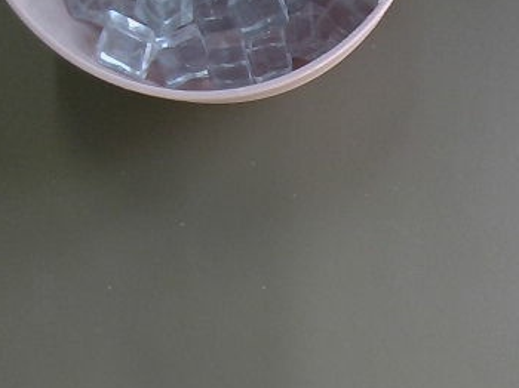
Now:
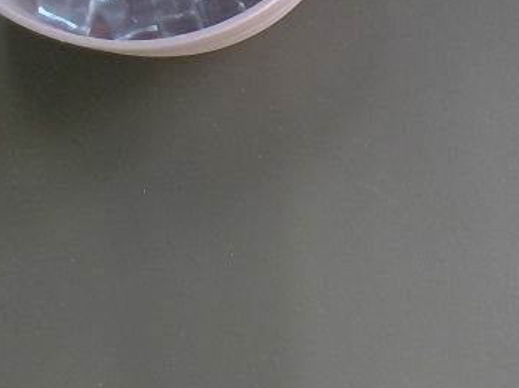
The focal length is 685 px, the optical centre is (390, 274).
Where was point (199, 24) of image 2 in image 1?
[248, 72]
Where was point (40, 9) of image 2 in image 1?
[101, 54]
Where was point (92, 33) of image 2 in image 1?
[147, 78]
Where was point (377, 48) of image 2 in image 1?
[410, 97]
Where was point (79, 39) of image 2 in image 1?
[141, 87]
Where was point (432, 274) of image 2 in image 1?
[454, 314]
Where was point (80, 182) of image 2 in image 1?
[120, 214]
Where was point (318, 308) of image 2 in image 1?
[344, 343]
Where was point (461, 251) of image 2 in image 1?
[484, 292]
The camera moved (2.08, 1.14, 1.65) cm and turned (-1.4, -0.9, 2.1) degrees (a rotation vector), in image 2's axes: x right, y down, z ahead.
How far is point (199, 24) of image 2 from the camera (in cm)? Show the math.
In image 1: (248, 72)
Lens distortion: small
With the camera's turn undone = (248, 72) rotated by (1.4, 0.9, -2.1) degrees = (251, 60)
Parallax in x = 251 - 199 = 52 px
Pixels from centre = 251 - 390 = -139 px
Depth = (focal length * move right - pixels from centre * move ahead) / parallax = (685 * 2.08 - (-139) * 1.65) / 52 = (1424.8 - (-229.35)) / 52 = 1654.15 / 52 = 31.8 cm
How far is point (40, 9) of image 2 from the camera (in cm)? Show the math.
In image 1: (101, 54)
Lens distortion: small
With the camera's turn undone = (101, 54) rotated by (1.4, 0.9, -2.1) degrees = (103, 48)
Parallax in x = 103 - 40 = 63 px
Pixels from centre = 103 - 390 = -287 px
Depth = (focal length * move right - pixels from centre * move ahead) / parallax = (685 * 2.08 - (-287) * 1.65) / 63 = (1424.8 - (-473.55)) / 63 = 1898.35 / 63 = 30.1 cm
